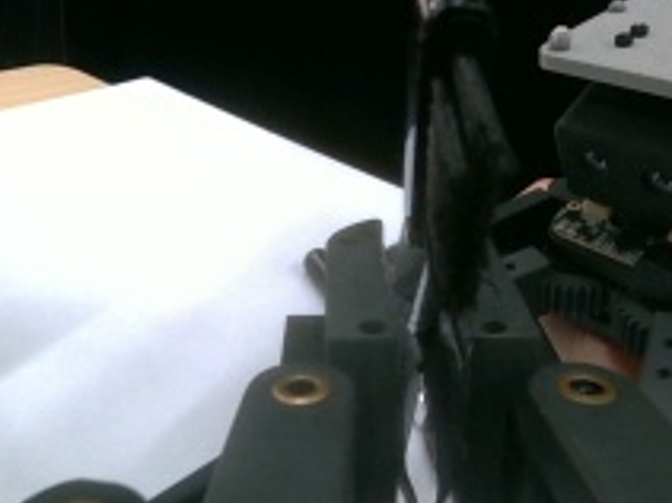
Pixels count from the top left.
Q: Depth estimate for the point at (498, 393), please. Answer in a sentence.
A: Measured from the camera, the point at (498, 393) is 3.1 inches away.
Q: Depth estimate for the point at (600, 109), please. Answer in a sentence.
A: Measured from the camera, the point at (600, 109) is 7.6 inches away.
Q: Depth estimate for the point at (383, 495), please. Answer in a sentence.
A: Measured from the camera, the point at (383, 495) is 3.2 inches away.
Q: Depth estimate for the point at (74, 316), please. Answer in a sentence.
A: Measured from the camera, the point at (74, 316) is 12.1 inches away.
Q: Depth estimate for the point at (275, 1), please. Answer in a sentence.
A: Measured from the camera, the point at (275, 1) is 40.9 inches away.
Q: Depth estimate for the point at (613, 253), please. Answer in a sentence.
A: Measured from the camera, the point at (613, 253) is 7.6 inches away.
